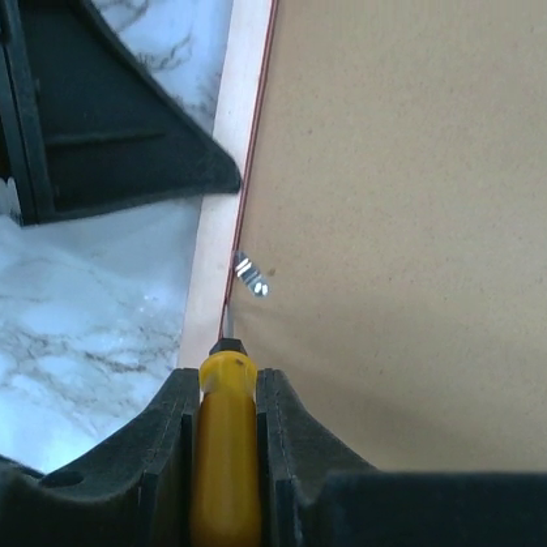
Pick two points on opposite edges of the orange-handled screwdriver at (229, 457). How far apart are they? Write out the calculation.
Actual size ≈ 1.0 cm
Edge pixels: (193, 457), (257, 457)
Size in the image = 257 − 193 = 64 px
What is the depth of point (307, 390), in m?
0.228
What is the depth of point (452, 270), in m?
0.212
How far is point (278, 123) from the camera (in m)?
0.214
